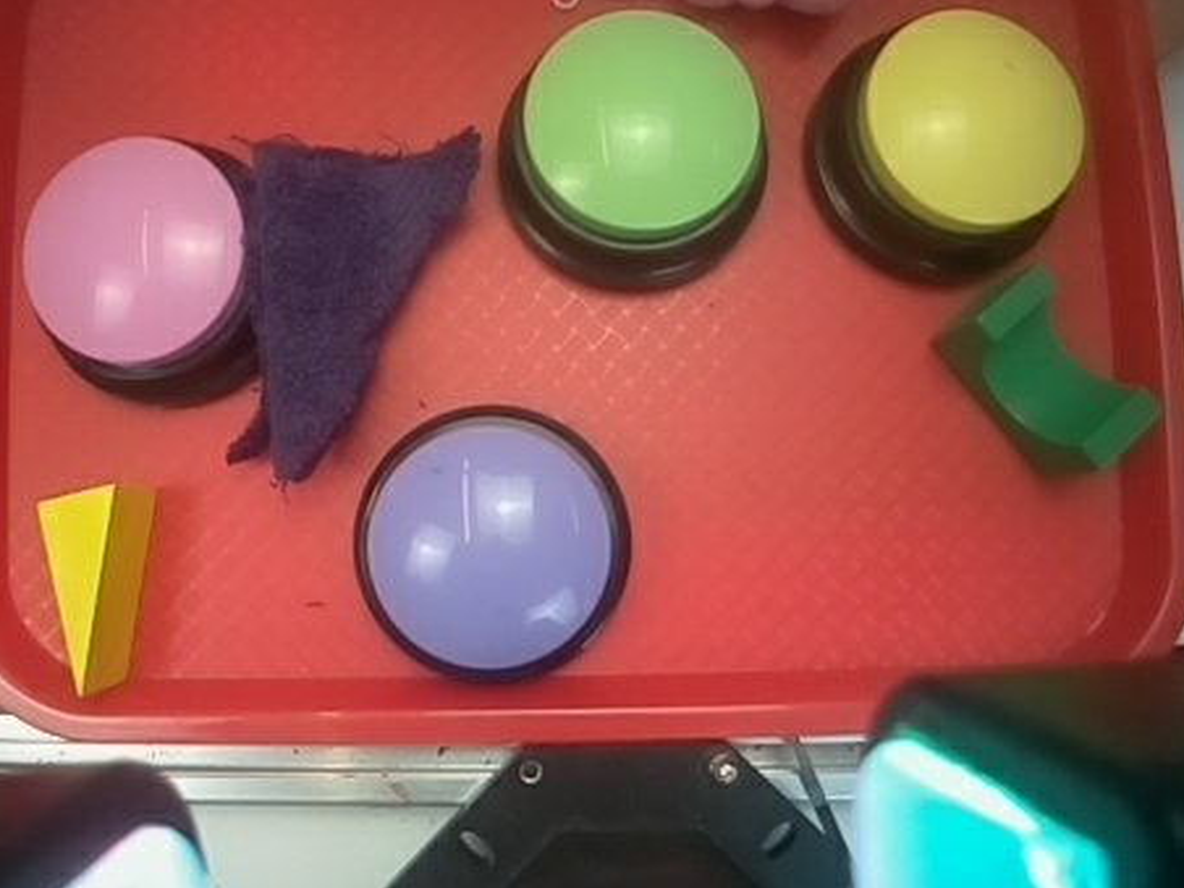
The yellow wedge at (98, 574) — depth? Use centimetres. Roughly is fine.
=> 26 cm.
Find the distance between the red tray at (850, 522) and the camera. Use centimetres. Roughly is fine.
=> 29 cm.
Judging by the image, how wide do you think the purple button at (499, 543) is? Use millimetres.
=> 79 mm.
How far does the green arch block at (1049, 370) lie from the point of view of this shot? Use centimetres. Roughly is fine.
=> 28 cm.
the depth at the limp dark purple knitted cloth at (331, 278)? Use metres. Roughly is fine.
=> 0.25 m.
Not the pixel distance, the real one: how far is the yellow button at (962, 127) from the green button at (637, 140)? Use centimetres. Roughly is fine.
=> 10 cm.
